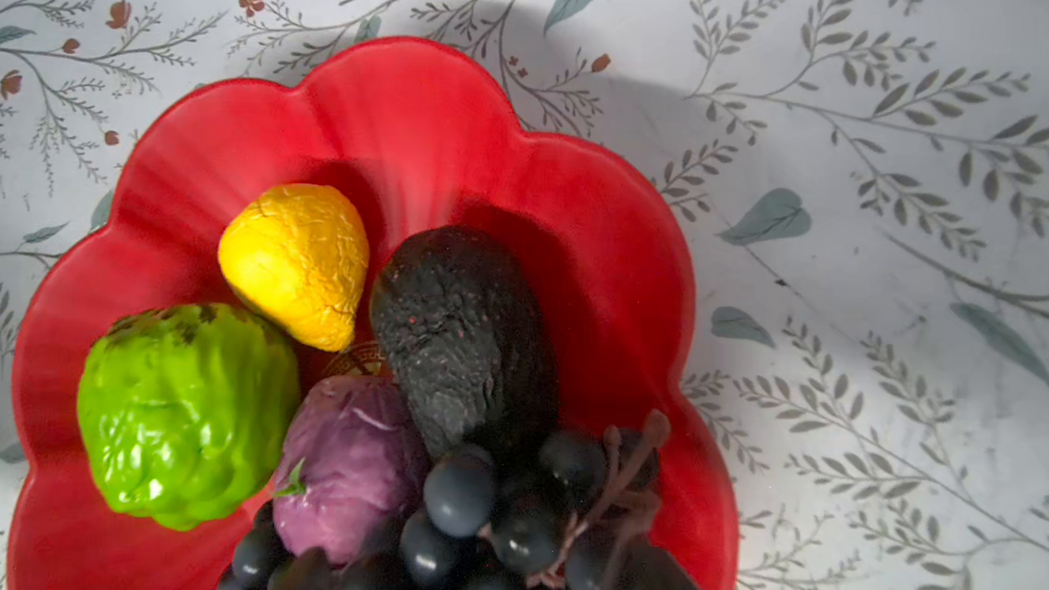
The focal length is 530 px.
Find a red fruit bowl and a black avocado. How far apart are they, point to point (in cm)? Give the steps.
Red fruit bowl: pixel (400, 126), depth: about 19.9 cm
Black avocado: pixel (459, 324), depth: about 16.2 cm
Gap across the image: about 7.0 cm
Depth gap = 19.9 - 16.2 = 3.7 cm
Total distance = sqrt(gap across the image^2 + depth gap^2) = sqrt(7.0^2 + 3.7^2) = 7.9 cm
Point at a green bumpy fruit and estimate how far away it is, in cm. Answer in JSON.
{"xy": [190, 373], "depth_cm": 16.5}
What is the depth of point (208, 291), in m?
0.226
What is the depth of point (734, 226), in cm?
20.0
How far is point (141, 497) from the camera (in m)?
0.166
